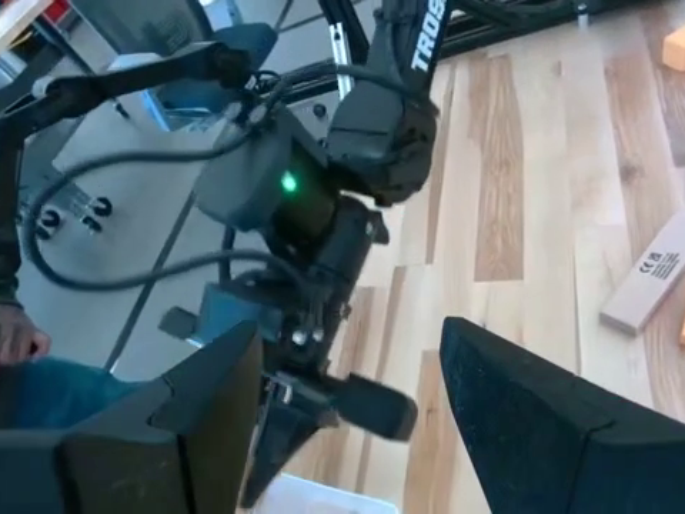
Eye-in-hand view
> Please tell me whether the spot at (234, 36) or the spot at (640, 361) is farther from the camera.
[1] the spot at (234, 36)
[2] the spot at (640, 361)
[1] the spot at (234, 36)
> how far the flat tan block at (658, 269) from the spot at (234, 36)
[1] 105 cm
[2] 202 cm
[2] 202 cm
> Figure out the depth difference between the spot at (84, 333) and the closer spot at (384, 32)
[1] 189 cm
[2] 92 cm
[1] 189 cm
